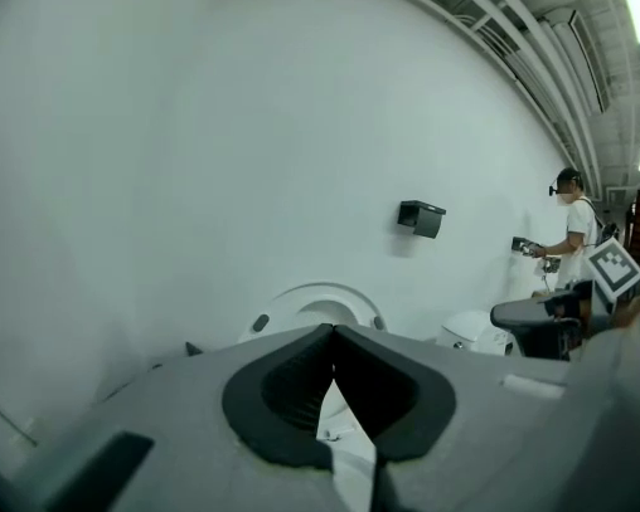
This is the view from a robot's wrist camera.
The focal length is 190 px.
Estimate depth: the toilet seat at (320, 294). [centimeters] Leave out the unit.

41.5

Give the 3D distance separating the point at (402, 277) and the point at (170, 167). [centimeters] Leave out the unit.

104.1

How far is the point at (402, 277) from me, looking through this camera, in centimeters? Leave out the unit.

83.8

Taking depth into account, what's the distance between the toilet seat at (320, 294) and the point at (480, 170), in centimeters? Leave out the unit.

120.0

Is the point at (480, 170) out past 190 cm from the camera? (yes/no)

no

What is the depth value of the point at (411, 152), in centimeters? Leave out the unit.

72.0

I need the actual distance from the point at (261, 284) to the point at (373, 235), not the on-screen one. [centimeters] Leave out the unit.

48.2

